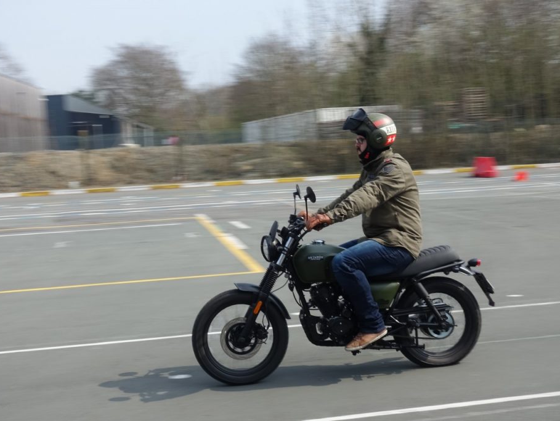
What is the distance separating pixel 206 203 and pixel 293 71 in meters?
17.1

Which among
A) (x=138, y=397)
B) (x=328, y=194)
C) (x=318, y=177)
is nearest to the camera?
(x=138, y=397)

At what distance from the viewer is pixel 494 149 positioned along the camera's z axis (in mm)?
35283

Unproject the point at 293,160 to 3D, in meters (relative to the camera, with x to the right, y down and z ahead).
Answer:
(0.68, -2.52, 34.28)

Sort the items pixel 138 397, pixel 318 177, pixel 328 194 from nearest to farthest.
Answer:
pixel 138 397
pixel 328 194
pixel 318 177

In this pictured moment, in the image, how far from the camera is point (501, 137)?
35.4m

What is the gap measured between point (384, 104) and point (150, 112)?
32.6 metres

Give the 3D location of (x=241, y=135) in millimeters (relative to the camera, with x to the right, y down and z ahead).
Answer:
(-2007, -3874, 35369)

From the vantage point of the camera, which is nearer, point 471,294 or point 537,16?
point 471,294

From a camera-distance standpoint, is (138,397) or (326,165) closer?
(138,397)

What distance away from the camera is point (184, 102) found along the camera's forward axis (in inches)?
2131

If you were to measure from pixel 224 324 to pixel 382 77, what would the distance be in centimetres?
3071

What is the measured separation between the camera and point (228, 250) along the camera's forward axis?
456 inches

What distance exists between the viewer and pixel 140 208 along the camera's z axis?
1989 cm

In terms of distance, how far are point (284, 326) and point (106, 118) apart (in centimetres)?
6118

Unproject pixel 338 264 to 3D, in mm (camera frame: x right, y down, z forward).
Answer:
(430, 396, 5011)

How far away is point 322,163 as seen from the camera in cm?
3410

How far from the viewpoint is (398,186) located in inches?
199

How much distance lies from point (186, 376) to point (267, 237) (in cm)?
130

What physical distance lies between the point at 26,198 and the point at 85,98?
145 feet

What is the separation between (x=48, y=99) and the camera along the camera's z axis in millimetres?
56532

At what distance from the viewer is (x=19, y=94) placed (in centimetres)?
5370
